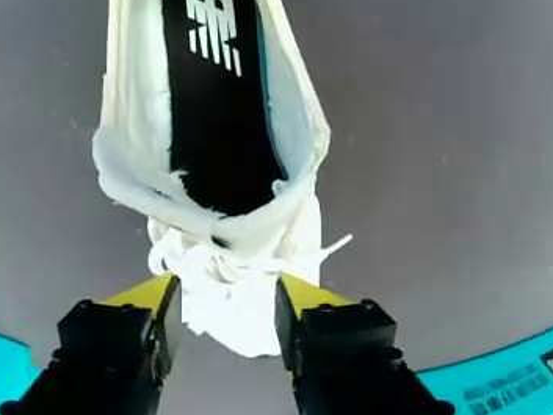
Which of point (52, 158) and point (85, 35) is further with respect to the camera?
point (52, 158)

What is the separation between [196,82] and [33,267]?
0.236m

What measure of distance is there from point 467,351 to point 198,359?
312mm

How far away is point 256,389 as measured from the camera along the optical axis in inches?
12.30

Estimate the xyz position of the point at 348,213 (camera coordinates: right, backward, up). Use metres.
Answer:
(0.054, -0.247, -0.006)

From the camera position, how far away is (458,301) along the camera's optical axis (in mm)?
296

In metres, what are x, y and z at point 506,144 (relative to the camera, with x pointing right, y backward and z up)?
(0.209, -0.242, 0.044)

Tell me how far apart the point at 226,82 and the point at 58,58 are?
0.453 ft

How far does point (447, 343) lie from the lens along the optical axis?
0.319 metres

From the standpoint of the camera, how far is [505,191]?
0.258m

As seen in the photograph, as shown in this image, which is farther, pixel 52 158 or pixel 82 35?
pixel 52 158

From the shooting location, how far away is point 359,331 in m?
0.078

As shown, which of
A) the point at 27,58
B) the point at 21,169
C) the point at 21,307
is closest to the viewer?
the point at 27,58

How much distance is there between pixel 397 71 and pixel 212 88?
13.4cm

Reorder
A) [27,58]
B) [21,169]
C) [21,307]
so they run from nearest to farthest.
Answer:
[27,58] → [21,169] → [21,307]

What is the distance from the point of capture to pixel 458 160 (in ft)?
0.792

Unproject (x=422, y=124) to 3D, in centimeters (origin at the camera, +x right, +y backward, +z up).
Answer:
(11.2, -22.8, 5.7)

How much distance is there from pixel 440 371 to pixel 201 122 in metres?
0.376

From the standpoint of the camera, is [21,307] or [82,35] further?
[21,307]

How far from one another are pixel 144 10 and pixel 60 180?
15.9 centimetres

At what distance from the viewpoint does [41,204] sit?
0.225 meters

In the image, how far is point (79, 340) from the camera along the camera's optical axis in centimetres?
7.0

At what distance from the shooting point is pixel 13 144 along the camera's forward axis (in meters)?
0.204
